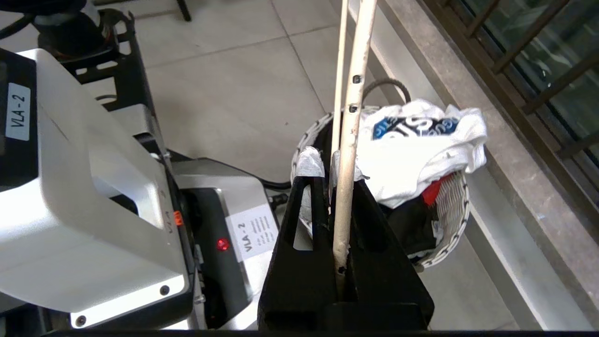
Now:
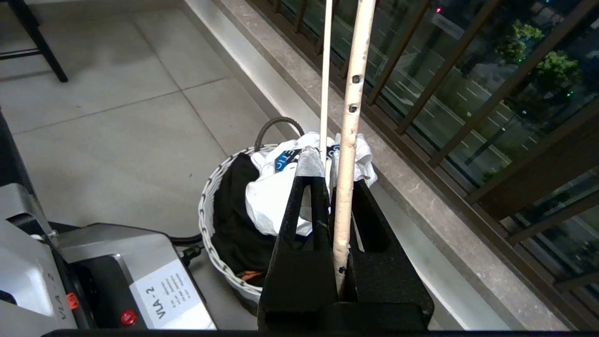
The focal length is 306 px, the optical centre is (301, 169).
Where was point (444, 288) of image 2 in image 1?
[537, 294]
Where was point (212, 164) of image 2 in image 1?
[308, 115]
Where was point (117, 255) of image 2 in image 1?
[218, 189]
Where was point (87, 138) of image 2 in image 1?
[202, 76]
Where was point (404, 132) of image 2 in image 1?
[533, 111]
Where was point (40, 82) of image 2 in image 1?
[169, 20]
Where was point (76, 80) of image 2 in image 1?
[197, 19]
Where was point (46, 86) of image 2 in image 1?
[173, 24]
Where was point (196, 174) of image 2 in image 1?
[292, 123]
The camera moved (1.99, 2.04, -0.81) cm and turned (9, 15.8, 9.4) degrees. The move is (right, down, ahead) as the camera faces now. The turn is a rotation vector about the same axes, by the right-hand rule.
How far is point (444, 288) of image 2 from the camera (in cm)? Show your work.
In image 1: (537, 294)
Lens distortion: small
Corrected for the turn = (537, 294) rotated by (-9, -15.8, -9.4) degrees = (452, 297)
Disparity in y = 297 − 288 = 9 px, too small to triangulate
Estimated depth ≈ 85.4 cm
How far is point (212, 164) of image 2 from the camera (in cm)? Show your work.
In image 1: (308, 115)
Lens distortion: small
Corrected for the turn = (308, 115) rotated by (-9, -15.8, -9.4) degrees = (217, 169)
Disparity in x = 217 − 212 = 5 px, too small to triangulate
Estimated depth ≈ 106.8 cm
